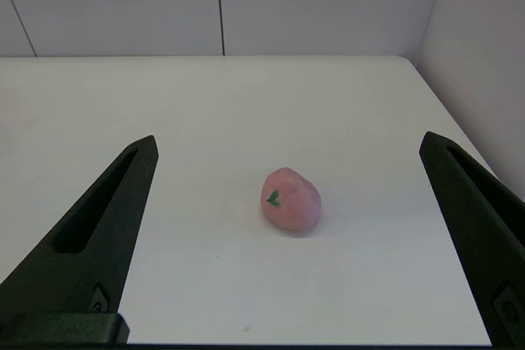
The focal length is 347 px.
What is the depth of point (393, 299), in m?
0.29
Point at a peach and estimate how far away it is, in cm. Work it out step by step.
Location: (291, 198)
Endpoints: (263, 184), (317, 220)
Apparent span = sqrt((317 - 263)**2 + (220 - 184)**2) = 65 px
Physical span ~ 6.4 cm
Depth = focal length * physical span / apparent span = 347 * 6.4 / 65 = 34.2 cm
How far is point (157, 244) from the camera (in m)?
0.35
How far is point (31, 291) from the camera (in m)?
0.07
